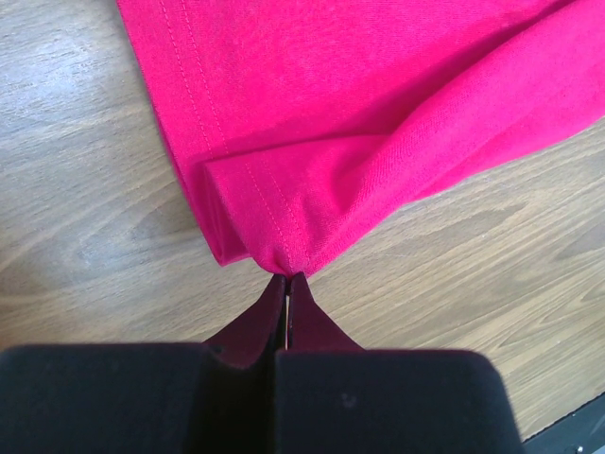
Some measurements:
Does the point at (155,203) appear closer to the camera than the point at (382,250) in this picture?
yes
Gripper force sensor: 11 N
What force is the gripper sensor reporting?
The gripper force sensor reports 11 N.
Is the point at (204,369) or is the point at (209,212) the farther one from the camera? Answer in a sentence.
The point at (209,212) is further away.
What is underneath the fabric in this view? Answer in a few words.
A wood-grain surface
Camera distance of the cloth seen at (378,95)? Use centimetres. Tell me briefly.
17.2 cm from the camera.
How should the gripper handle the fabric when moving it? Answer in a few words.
Keep a firm pinch, move slowly
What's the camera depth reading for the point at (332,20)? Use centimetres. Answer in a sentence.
The camera is 15.1 cm from the point at (332,20).
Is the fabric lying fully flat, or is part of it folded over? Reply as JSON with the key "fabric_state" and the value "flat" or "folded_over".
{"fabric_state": "folded_over"}
